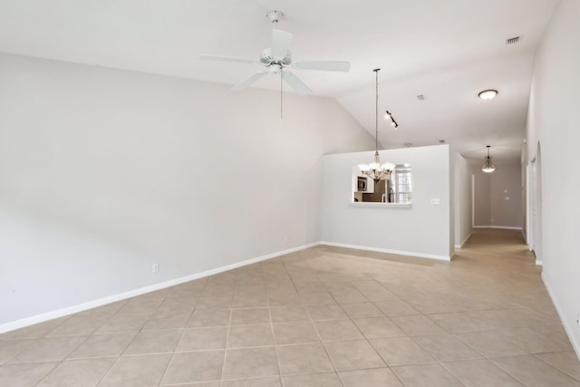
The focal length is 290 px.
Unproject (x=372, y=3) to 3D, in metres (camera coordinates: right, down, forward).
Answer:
(0.85, -1.98, 3.03)

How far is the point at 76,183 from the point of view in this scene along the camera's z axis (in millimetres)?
3494

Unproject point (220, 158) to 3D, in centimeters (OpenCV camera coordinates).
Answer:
(-120, -61, 503)

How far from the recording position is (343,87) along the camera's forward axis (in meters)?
6.39

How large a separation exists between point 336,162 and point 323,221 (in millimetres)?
1496

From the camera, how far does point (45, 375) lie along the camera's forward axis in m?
2.25

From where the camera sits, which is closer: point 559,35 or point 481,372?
point 481,372

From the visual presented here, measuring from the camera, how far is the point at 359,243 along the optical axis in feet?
22.3

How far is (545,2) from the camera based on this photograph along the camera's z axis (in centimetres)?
324

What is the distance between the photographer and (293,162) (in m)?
6.48

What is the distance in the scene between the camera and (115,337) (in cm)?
283

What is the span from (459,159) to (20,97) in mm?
8488

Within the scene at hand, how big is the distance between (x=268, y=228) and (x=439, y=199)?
3473 millimetres

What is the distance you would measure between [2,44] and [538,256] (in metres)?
8.35

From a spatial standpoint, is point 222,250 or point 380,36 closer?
point 380,36

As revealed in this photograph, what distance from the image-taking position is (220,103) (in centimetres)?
500

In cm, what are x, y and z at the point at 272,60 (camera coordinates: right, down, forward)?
(-17, -131, 287)

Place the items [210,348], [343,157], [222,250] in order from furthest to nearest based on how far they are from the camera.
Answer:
[343,157], [222,250], [210,348]

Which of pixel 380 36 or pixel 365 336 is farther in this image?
pixel 380 36

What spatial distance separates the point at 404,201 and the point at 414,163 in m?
1.07

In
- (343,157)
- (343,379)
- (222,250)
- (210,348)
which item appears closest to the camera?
(343,379)

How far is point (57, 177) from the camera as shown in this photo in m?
3.37

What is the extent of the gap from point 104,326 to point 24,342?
0.65m
